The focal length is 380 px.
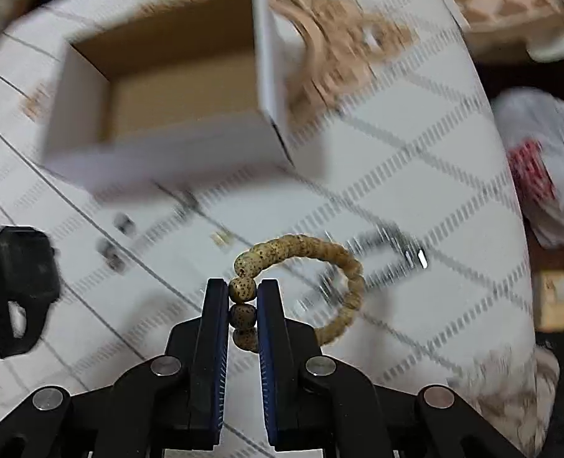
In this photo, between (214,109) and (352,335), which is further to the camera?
(214,109)

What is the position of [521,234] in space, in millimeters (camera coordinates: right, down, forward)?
(163, 8, 226)

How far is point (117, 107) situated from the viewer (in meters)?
0.311

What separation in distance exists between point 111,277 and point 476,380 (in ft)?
0.887

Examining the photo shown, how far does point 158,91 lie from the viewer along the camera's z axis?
305mm

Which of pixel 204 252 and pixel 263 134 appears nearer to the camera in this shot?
pixel 263 134

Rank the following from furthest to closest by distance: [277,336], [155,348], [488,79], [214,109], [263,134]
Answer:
1. [488,79]
2. [214,109]
3. [155,348]
4. [263,134]
5. [277,336]

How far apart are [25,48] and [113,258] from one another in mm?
338

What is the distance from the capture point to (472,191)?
0.781 feet

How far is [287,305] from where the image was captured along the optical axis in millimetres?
247

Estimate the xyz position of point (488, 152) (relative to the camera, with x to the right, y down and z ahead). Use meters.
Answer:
(0.148, -0.050, 0.241)

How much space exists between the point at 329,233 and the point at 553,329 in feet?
1.723

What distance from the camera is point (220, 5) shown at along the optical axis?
9.86 inches

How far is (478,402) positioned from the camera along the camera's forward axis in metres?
0.207

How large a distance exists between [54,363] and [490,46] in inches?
28.54

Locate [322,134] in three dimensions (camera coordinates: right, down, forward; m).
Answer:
(0.029, -0.067, 0.269)

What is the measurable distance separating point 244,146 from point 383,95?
11.4 cm

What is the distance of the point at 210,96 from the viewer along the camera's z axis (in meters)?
0.293

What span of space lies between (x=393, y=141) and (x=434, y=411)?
0.219 metres

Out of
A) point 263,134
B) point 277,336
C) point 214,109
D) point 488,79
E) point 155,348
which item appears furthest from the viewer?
point 488,79

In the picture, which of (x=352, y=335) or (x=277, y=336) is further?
(x=352, y=335)

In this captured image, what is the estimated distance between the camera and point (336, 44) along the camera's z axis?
0.283 metres

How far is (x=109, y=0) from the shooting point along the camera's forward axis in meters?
0.358
